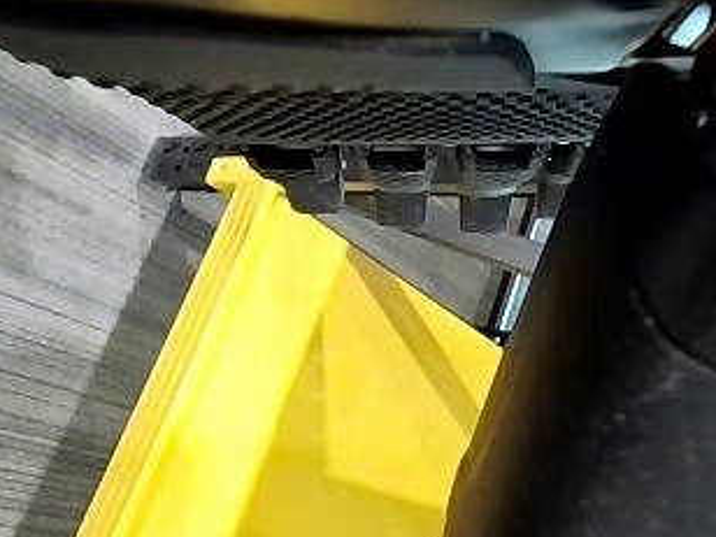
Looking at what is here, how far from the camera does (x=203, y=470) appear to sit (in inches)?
19.87

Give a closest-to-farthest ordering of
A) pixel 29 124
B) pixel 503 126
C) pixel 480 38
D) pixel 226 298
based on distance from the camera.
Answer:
pixel 480 38 → pixel 503 126 → pixel 226 298 → pixel 29 124

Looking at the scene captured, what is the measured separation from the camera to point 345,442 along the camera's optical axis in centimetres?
57.4

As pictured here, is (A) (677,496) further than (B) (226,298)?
No

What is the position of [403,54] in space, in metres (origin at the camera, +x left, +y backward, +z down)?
(-0.004, -0.062, -0.019)

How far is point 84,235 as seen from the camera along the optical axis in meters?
0.625

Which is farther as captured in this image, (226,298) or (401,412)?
(401,412)

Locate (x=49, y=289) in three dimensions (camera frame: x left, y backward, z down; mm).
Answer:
(246, -615, 17)

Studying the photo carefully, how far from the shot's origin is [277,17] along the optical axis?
5.8cm

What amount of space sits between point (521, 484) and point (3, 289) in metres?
0.597

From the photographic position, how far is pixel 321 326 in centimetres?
54.7

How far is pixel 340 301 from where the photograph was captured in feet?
1.814

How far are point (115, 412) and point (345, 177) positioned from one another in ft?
1.927

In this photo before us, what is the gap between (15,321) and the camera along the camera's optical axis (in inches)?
23.68

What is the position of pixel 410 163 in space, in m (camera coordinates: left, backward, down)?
(-0.009, -0.124, -0.018)

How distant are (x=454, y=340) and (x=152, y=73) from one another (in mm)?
583

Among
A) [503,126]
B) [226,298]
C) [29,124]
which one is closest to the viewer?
[503,126]

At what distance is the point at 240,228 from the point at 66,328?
211mm

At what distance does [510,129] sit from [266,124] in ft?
0.102

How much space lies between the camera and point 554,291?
2.68 inches

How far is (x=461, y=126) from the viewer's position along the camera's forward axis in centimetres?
8.9

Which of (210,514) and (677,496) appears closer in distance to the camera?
(677,496)

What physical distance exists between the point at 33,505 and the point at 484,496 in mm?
640
